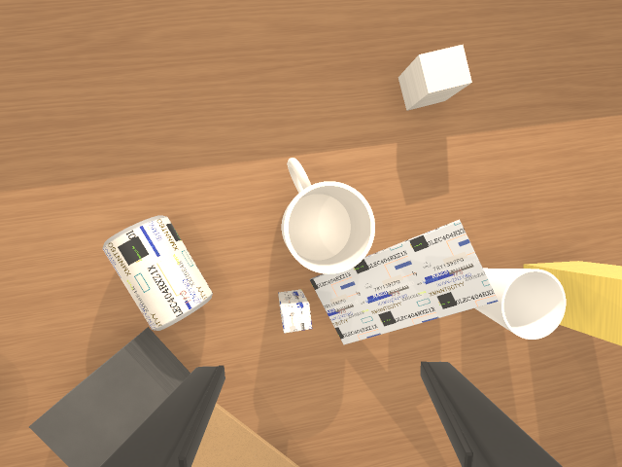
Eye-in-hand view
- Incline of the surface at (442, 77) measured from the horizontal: 0°
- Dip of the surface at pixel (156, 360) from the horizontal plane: 90°
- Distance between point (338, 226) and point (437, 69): 217 millimetres
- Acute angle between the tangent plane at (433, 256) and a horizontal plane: 32°
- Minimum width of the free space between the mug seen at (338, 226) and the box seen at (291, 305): 35 millimetres
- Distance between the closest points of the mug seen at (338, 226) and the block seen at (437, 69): 147 millimetres
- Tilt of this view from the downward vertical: 8°
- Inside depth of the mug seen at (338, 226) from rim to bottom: 84 millimetres
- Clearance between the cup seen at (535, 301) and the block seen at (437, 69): 223 millimetres
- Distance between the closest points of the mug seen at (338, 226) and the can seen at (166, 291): 102 millimetres
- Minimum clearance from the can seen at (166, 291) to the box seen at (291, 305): 77 millimetres
